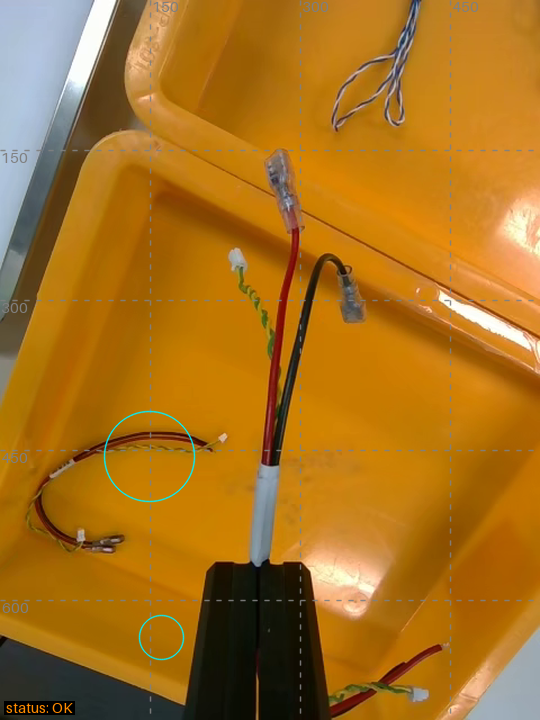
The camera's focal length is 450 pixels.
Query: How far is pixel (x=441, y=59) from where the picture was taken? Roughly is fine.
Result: 0.24 metres
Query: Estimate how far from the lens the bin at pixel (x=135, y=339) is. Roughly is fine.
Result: 0.29 metres
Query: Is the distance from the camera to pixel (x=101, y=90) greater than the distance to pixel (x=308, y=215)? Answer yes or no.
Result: yes
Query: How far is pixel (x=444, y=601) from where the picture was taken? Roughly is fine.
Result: 0.32 metres
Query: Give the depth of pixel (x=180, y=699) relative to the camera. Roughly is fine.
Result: 0.29 metres
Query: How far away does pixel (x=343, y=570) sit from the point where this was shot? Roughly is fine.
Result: 0.34 metres
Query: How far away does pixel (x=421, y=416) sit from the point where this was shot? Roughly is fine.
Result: 0.30 metres
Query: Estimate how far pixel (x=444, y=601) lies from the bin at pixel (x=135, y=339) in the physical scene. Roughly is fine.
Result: 0.29 metres
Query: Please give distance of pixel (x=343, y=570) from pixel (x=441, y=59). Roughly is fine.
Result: 0.34 metres
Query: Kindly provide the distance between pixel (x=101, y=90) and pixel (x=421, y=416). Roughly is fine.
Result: 0.28 metres
